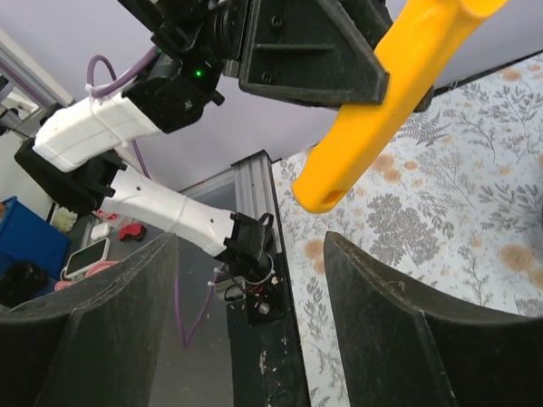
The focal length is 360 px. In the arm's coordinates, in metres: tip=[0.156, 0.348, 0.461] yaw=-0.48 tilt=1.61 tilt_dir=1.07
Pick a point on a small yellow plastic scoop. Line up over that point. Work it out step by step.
Small yellow plastic scoop: pixel (450, 4)
Where the gripper would land: below the image
Gap right in the image ≈ 0.097 m
Gap up in the image ≈ 0.049 m
Image right, in the arm's axes = (cos(yaw), sin(yaw)) = (cos(-0.48), sin(-0.48)) = (0.887, -0.462)
Image up, in the arm's axes = (-sin(yaw), cos(yaw)) = (0.462, 0.887)
Move = gap right × image right + gap up × image up = 0.097 × (0.887, -0.462) + 0.049 × (0.462, 0.887) = (0.109, -0.001) m
Goal = tip + move = (0.156, 0.348) + (0.109, -0.001) = (0.265, 0.347) m
Distance to move = √(0.109² + (-0.001)²) = 0.109 m
Already lined up (within 0.02 m)? 0.109 ≥ 0.02, so no
